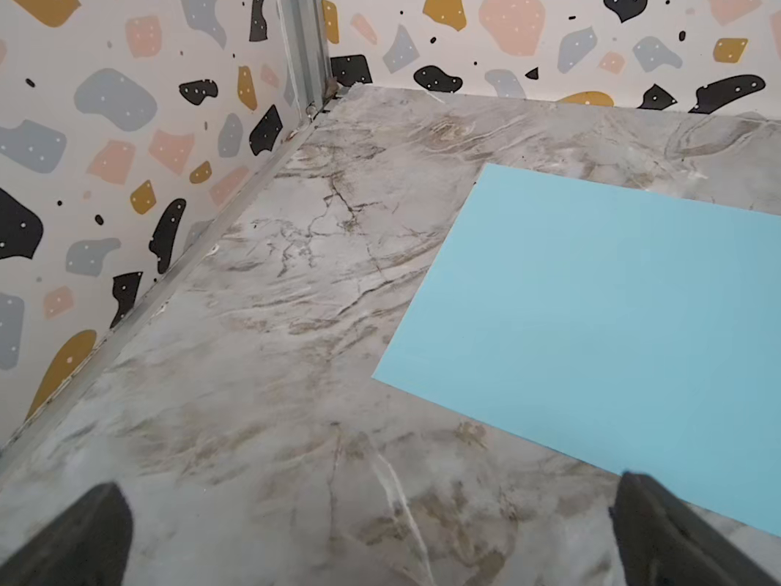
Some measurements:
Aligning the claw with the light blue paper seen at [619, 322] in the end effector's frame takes 5.1 inches to the right and 2.5 inches down.
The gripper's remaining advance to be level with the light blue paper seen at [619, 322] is 5.6 inches.
